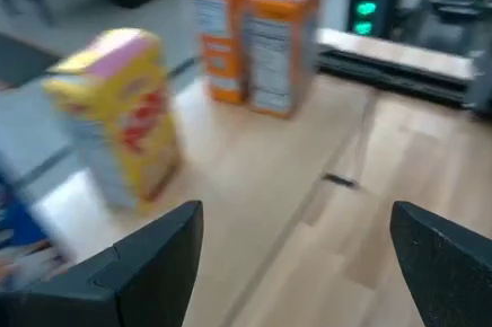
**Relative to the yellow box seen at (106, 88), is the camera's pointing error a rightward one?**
yes

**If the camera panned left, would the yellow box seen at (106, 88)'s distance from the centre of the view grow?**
no

